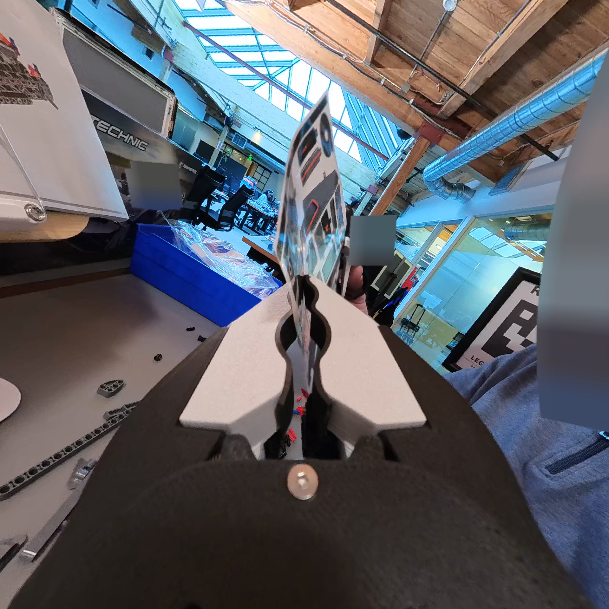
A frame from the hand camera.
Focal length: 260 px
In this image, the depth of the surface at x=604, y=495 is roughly 8.4 inches.
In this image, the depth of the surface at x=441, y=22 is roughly 103.1 inches.
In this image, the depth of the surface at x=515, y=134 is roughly 89.9 inches.
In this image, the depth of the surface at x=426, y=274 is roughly 166.6 inches.
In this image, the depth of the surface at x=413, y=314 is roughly 170.0 inches.
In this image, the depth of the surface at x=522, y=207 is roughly 115.7 inches.
